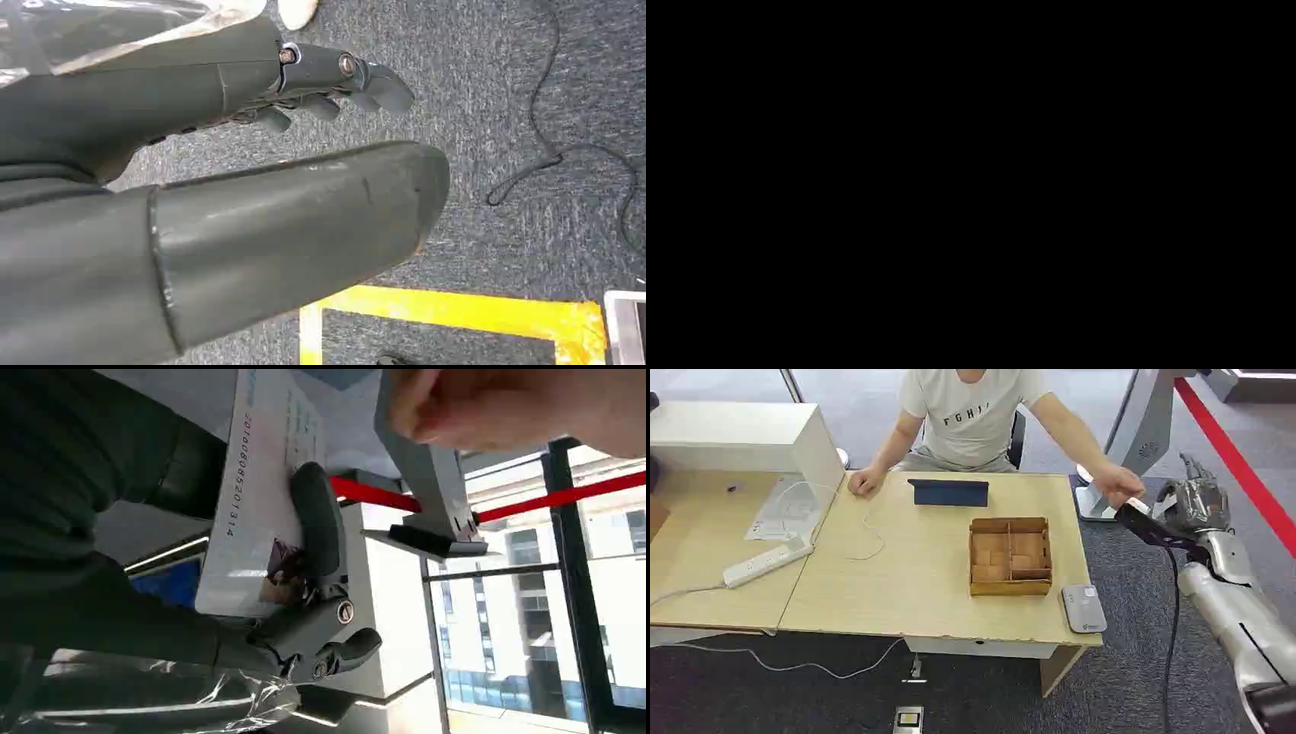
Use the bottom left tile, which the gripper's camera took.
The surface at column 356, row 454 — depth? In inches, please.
110.6
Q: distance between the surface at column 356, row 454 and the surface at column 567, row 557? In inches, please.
73.7
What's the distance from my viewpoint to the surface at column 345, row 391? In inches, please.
73.1
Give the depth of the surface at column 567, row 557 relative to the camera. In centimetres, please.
257.4
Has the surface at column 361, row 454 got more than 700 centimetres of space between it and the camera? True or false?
false
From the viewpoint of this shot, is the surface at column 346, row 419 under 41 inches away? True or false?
false
